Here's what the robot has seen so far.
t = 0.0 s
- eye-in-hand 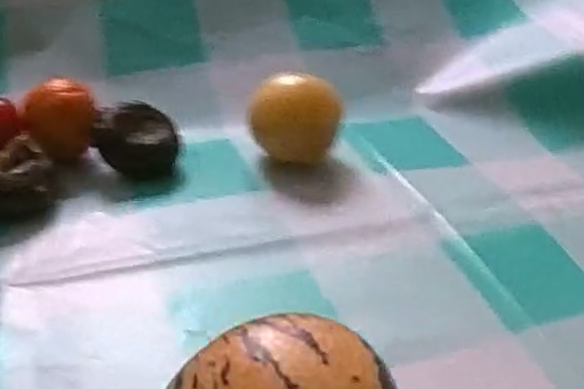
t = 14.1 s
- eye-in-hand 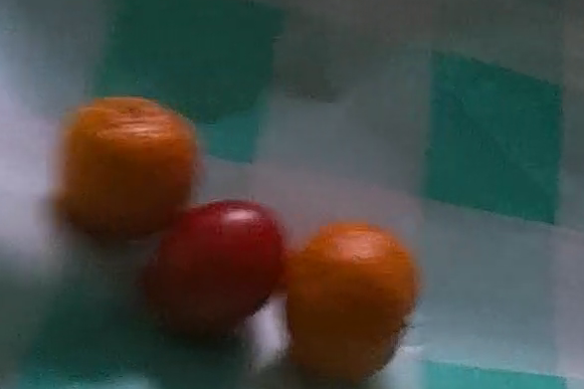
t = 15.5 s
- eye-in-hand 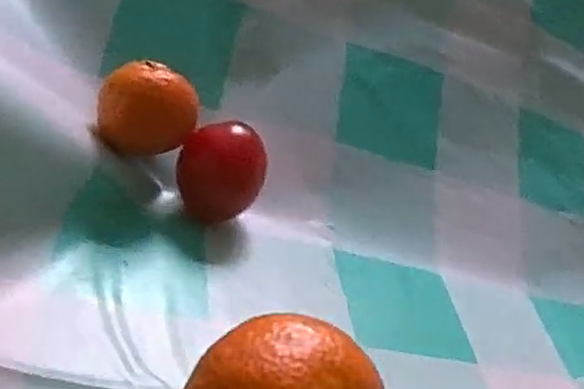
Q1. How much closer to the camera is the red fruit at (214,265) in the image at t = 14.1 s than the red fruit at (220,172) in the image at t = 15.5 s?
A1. 7.6 centimeters

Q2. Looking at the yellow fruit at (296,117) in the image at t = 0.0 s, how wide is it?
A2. 4.4 centimeters

